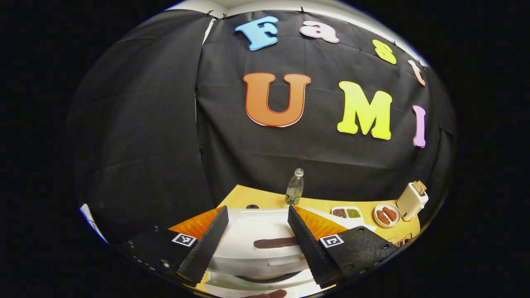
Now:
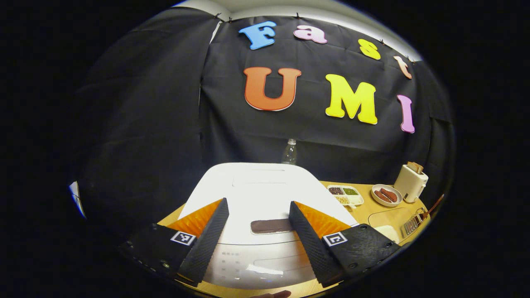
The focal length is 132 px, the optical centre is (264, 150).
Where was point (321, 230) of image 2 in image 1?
on the gripper
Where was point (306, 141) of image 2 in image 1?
[314, 160]
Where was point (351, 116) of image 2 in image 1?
[364, 132]
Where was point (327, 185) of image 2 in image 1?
[332, 207]
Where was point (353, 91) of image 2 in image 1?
[369, 101]
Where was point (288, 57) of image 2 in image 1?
[295, 60]
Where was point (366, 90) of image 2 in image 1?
[382, 101]
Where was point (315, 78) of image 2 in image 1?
[327, 87]
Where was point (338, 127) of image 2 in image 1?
[349, 144]
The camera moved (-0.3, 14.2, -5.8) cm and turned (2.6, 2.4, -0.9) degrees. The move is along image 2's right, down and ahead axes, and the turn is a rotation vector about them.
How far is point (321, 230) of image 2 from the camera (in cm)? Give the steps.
In image 1: it moves with the camera, so can't triangulate
Estimated depth ≈ 7.8 cm
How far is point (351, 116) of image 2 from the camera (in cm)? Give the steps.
In image 1: (364, 132)
Lens distortion: too large to triangulate
Estimated depth ≈ 59.8 cm
